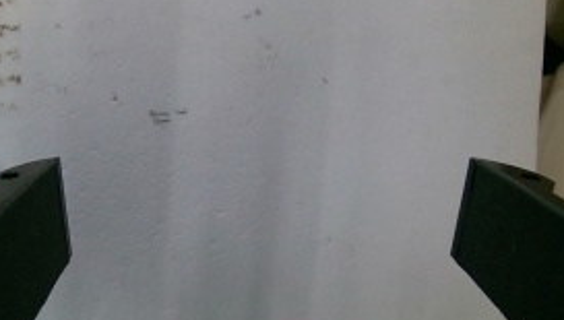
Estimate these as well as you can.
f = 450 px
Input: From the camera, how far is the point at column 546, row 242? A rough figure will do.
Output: 3 in.
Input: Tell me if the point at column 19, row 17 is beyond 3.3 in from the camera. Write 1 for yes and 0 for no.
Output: 1
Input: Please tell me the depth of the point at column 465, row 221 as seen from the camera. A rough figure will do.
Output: 4 in.
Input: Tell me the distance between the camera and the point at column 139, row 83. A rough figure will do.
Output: 7 in.
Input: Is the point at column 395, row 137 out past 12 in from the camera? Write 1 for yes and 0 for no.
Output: 0
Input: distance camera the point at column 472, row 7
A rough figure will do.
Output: 8 in.
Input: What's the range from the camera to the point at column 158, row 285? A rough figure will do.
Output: 8 in.
